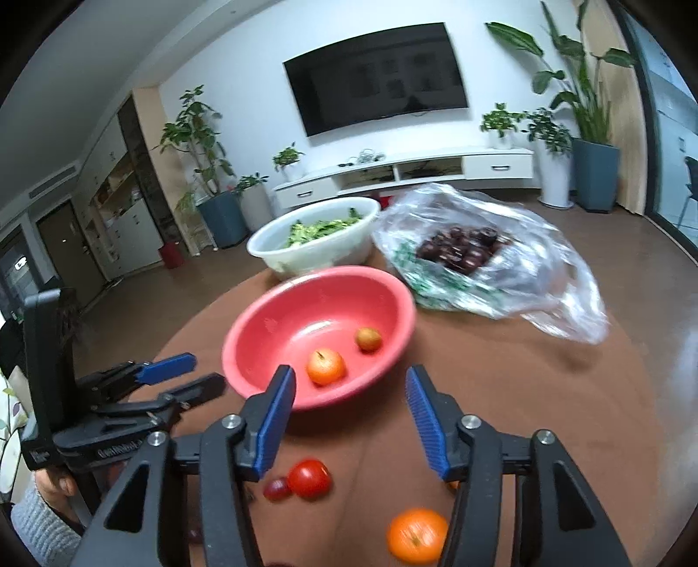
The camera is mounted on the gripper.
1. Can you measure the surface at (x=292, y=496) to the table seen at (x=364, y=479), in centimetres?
6.0 centimetres
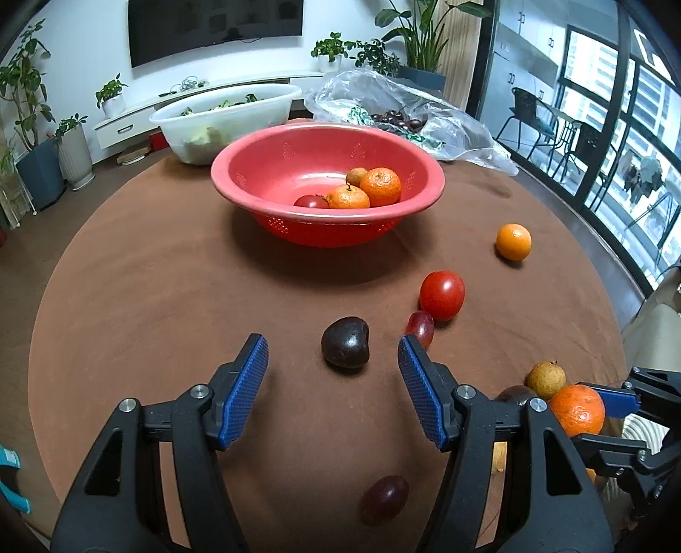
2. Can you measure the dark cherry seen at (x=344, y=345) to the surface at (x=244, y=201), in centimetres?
10.3 centimetres
